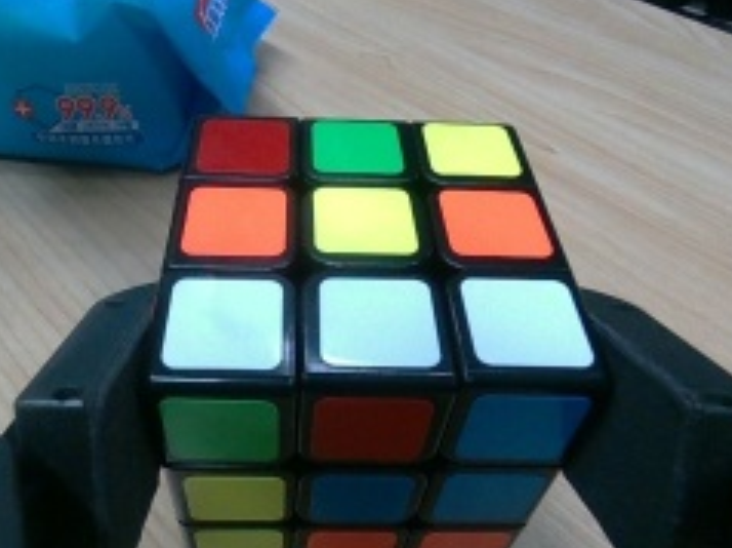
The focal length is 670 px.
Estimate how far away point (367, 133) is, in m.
0.10
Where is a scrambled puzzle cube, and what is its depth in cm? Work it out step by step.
Pixel: (379, 370)
Opposite edges: (155, 337), (595, 350)
Size in the image = sqrt((595 - 155)**2 + (350 - 337)**2) = 440 px
Real size ~ 4.9 cm
Depth = focal length * real size / size in the image = 670 * 4.9 / 440 = 7.5 cm
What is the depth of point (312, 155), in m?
0.09
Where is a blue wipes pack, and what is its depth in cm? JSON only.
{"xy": [13, 63], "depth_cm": 22.2}
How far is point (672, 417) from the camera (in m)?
0.07
